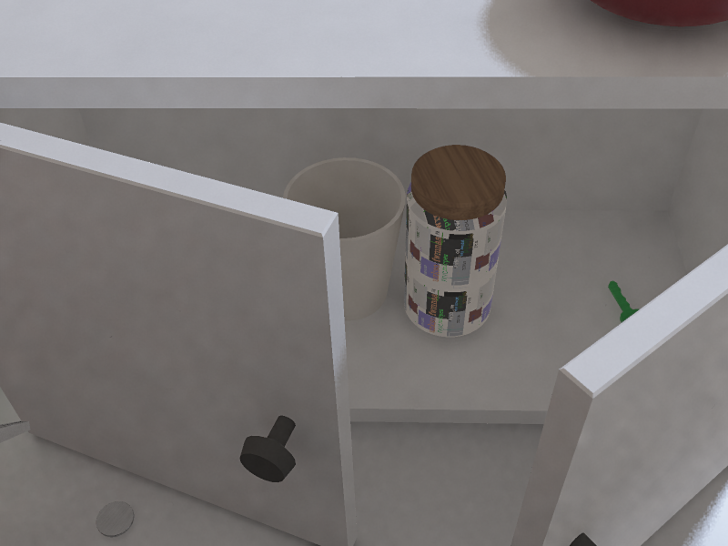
The distance from the camera to the coin at pixel (115, 519) is 53.1 cm.
Given the spot at (80, 38) and the cup at pixel (359, 215), the farther one from the lens is the cup at pixel (359, 215).
From the camera's viewpoint, the farther of the spot at (692, 157) and the jar at pixel (453, 238) is the spot at (692, 157).
